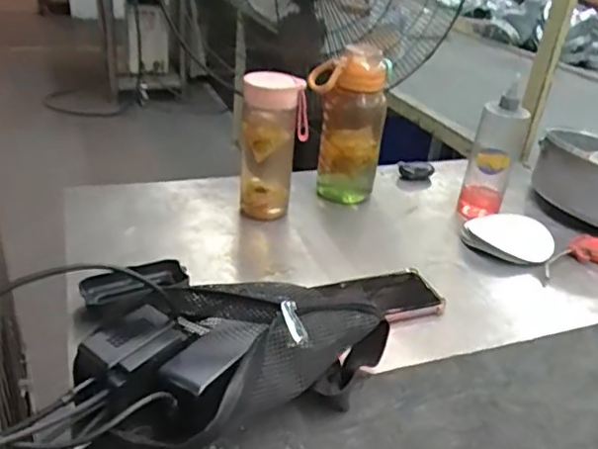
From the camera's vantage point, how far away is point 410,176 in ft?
3.230

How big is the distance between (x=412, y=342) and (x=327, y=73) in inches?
16.53

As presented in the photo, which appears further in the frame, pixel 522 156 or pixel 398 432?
pixel 522 156

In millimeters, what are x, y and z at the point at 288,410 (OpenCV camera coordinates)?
(-9, 163, 500)

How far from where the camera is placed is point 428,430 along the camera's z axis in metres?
0.505

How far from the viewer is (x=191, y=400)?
0.447m

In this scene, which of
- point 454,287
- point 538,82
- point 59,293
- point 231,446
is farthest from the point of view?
point 59,293

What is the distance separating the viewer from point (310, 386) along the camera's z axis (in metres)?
0.489

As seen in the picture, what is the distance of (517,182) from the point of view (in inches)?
40.23

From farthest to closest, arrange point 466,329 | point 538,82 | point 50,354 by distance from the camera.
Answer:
point 50,354 → point 538,82 → point 466,329

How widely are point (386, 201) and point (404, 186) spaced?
77 millimetres

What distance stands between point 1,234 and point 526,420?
3.271 ft

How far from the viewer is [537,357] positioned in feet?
1.936

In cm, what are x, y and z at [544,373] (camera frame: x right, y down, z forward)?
(24.6, 14.9, 57.4)

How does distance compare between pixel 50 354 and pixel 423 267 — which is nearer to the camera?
pixel 423 267

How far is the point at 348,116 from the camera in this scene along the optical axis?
0.858 m

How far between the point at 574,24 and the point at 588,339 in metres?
1.929

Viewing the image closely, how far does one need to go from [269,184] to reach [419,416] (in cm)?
40.8

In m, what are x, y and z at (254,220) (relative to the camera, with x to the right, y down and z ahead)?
(-0.062, -0.006, 0.804)

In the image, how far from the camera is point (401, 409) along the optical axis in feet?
1.712

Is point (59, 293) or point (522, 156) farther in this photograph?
point (59, 293)

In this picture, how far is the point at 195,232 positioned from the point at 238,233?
59 mm

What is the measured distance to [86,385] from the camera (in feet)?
1.425
